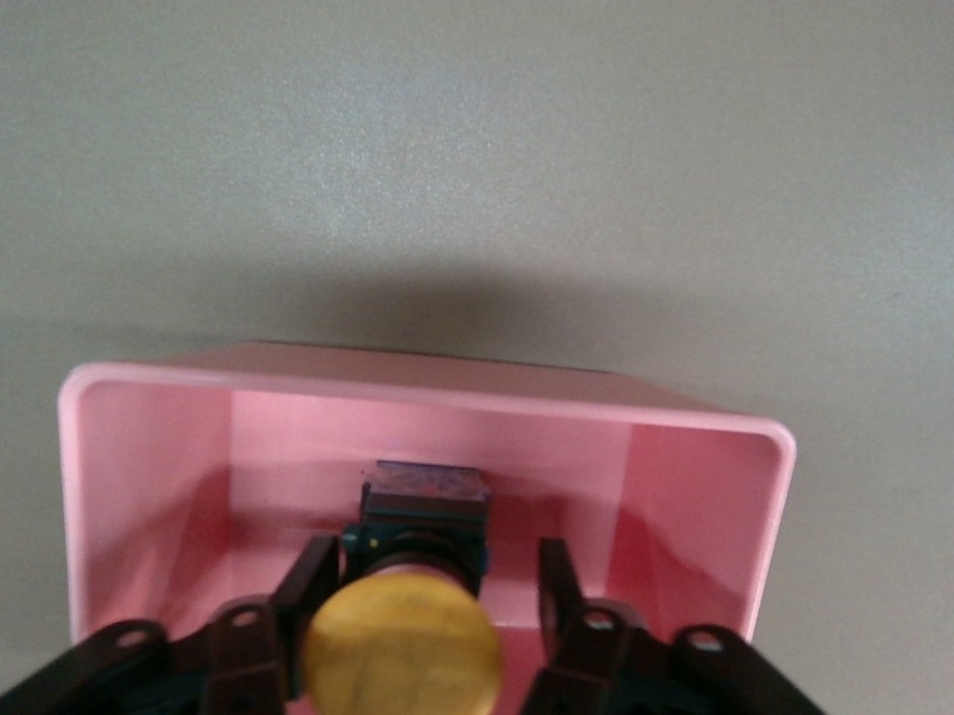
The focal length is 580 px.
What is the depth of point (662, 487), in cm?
16.7
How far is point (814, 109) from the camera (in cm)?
17.6
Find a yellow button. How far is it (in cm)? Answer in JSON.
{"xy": [403, 644], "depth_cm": 10.8}
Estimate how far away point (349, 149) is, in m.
0.166
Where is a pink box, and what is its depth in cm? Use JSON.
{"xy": [210, 461], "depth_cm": 16.4}
